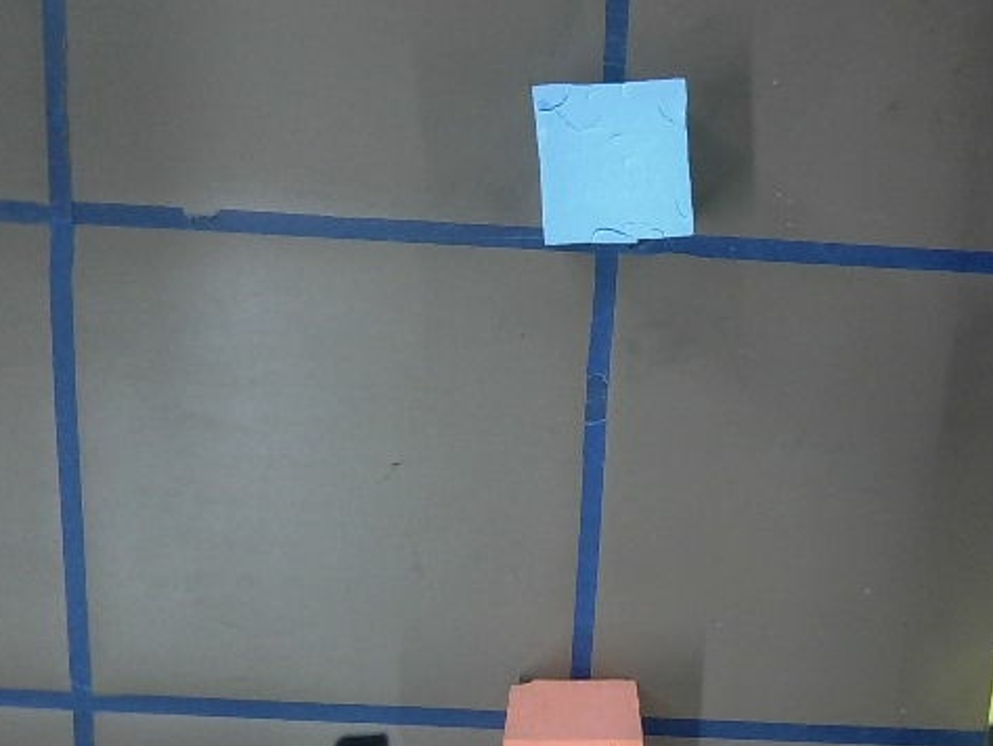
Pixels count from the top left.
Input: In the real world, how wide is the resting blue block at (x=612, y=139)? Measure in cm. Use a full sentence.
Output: The real width of the resting blue block at (x=612, y=139) is roughly 5.7 cm.
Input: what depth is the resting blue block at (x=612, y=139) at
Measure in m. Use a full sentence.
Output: The distance from the camera to the resting blue block at (x=612, y=139) is 0.377 m.
